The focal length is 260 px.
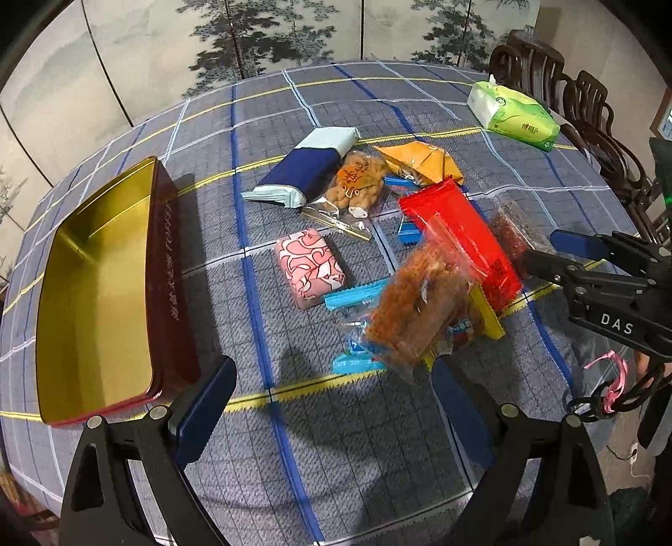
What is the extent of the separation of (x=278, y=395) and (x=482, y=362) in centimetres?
13.7

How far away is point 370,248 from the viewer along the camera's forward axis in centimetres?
19.2

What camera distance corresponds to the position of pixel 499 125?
10.09 inches

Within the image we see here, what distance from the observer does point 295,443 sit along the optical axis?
134 millimetres

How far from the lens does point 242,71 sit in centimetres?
64.4

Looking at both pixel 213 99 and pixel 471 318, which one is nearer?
pixel 471 318

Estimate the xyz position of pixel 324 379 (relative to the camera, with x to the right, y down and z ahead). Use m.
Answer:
(-0.007, 0.058, 0.152)

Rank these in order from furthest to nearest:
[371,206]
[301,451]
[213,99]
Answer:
[213,99]
[371,206]
[301,451]

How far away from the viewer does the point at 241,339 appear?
0.164 metres

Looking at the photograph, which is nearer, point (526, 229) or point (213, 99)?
point (526, 229)

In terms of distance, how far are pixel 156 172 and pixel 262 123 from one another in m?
0.162

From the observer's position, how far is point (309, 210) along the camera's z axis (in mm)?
197

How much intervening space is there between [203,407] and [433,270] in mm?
132

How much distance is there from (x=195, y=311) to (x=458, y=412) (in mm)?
179

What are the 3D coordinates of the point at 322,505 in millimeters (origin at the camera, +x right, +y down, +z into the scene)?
(-8, 133, 114)

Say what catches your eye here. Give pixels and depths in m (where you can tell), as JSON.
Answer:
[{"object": "pink pack", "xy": [311, 267], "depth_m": 0.158}, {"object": "open tin", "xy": [97, 294]}]

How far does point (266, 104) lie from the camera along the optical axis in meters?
0.310

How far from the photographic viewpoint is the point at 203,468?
0.406 ft
